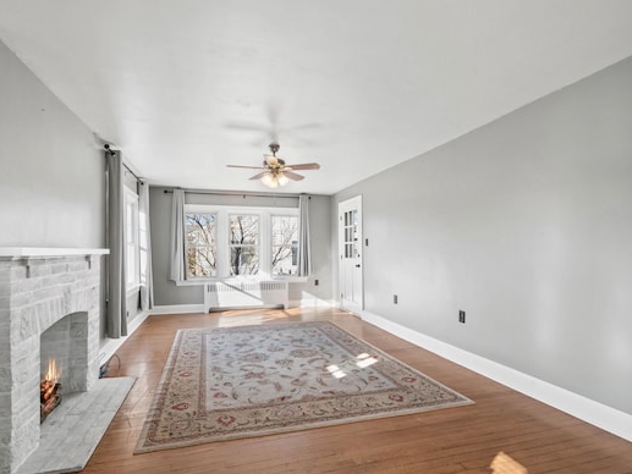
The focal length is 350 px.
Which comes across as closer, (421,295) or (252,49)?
(252,49)

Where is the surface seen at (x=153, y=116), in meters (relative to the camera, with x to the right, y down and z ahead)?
(-1.48, -1.09, 3.06)

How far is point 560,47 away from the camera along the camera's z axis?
2.18 m

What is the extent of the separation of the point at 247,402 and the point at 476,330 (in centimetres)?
232

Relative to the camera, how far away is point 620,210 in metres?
2.41

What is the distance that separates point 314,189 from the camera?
689 centimetres

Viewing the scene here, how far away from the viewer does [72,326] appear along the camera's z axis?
2.88m

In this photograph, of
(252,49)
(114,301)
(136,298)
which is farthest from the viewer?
(136,298)

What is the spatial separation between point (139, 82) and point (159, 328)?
4.01m

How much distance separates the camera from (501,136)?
10.8 ft

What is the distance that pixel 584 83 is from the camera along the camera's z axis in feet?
8.50

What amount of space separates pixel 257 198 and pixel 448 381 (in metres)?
4.90

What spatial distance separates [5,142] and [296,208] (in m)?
5.46

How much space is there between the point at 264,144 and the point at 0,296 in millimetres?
2740

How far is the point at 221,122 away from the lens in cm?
321

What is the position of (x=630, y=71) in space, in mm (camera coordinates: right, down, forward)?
(2022, -1073, 2329)

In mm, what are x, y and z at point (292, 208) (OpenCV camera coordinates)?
(-504, -607, 7261)

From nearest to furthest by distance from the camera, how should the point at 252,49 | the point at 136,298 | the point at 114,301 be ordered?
the point at 252,49, the point at 114,301, the point at 136,298

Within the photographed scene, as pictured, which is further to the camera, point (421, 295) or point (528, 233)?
point (421, 295)

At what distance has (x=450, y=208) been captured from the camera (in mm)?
3985

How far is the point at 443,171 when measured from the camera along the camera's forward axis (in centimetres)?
410

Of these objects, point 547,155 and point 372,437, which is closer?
point 372,437

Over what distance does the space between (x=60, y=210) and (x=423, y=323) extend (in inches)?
159
